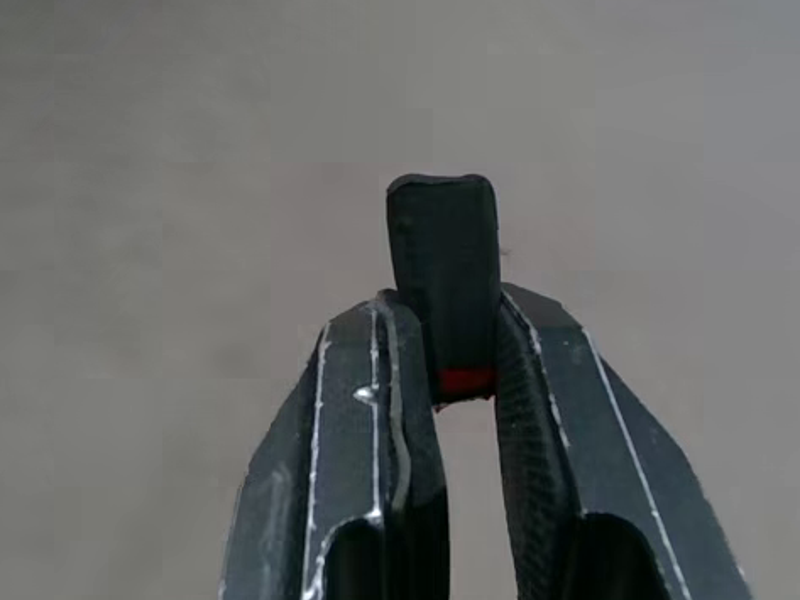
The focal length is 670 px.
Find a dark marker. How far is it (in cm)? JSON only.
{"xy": [443, 267], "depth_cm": 9.3}
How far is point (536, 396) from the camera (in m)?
0.07
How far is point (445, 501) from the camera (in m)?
0.07
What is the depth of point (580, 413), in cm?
6.6
